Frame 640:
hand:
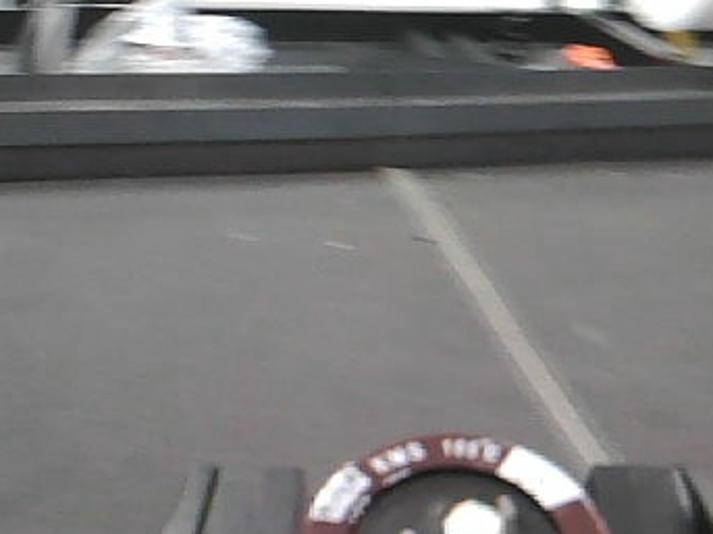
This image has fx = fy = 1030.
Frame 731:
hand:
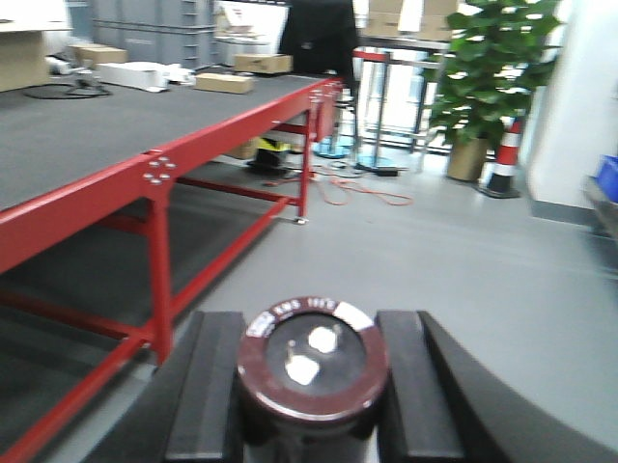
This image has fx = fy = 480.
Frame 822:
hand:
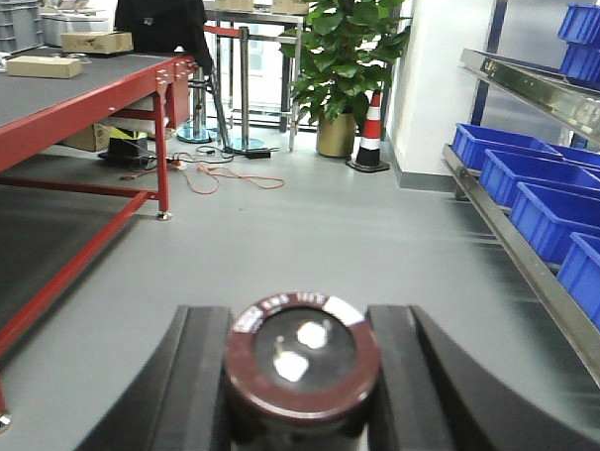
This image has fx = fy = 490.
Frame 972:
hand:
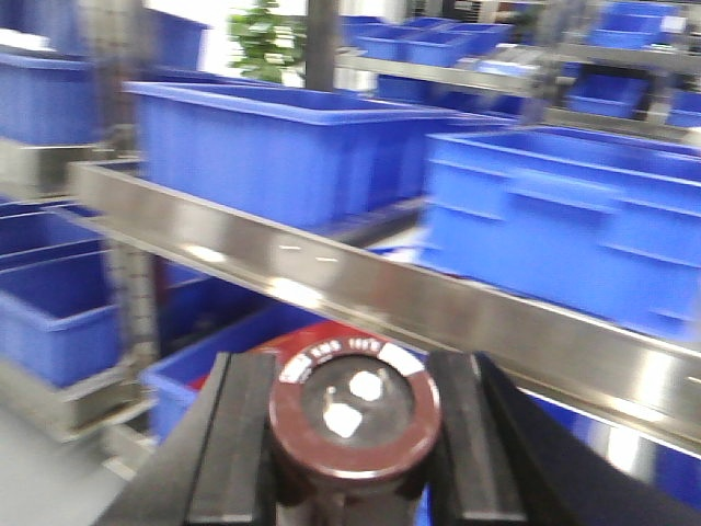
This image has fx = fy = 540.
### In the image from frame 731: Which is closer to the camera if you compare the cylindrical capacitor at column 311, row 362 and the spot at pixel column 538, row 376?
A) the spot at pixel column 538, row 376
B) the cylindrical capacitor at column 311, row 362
B

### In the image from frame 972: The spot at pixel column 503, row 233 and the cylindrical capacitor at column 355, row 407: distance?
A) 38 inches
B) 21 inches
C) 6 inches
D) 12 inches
B

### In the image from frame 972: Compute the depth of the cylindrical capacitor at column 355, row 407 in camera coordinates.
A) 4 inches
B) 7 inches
A

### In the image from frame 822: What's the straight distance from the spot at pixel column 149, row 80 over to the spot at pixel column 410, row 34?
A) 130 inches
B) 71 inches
B

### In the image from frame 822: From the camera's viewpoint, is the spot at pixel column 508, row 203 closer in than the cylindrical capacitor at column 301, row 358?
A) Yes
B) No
B

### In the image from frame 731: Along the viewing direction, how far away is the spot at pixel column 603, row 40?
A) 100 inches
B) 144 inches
A

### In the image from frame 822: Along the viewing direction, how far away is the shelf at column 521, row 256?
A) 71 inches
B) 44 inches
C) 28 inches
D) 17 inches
A

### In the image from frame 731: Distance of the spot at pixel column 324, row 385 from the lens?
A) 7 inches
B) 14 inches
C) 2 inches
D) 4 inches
D

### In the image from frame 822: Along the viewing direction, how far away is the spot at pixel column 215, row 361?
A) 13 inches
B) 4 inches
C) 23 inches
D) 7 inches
B

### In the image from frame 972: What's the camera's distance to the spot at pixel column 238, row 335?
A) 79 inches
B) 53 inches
B

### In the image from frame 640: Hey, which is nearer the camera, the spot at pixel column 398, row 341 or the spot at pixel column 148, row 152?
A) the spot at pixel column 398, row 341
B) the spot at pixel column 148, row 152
A

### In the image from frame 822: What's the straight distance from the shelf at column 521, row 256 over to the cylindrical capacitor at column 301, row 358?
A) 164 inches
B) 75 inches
B

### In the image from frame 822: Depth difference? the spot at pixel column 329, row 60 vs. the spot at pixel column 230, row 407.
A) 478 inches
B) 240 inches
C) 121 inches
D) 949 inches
C

